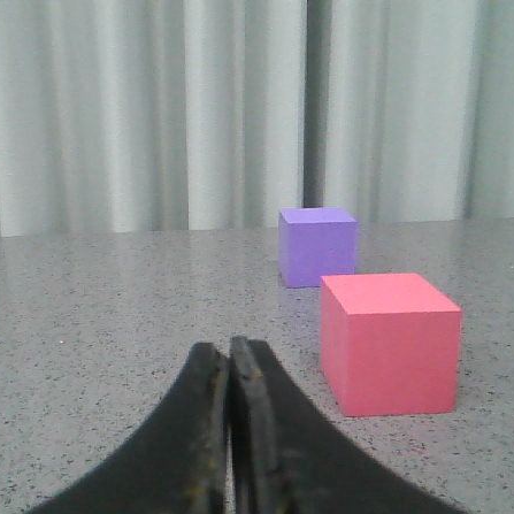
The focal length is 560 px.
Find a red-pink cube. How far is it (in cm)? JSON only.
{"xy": [390, 340], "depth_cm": 29.7}
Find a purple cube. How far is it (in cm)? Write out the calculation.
Position in the image: (317, 244)
Edge pixels: (318, 207), (318, 285)
Span in the image = 285 - 207 = 78 px
Physical span ≈ 7.6 cm
Depth = focal length × physical span / span in the image = 560 × 7.6 / 78 = 54.6 cm
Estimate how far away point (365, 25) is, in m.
0.677
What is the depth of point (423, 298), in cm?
31.0
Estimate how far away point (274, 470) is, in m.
0.070
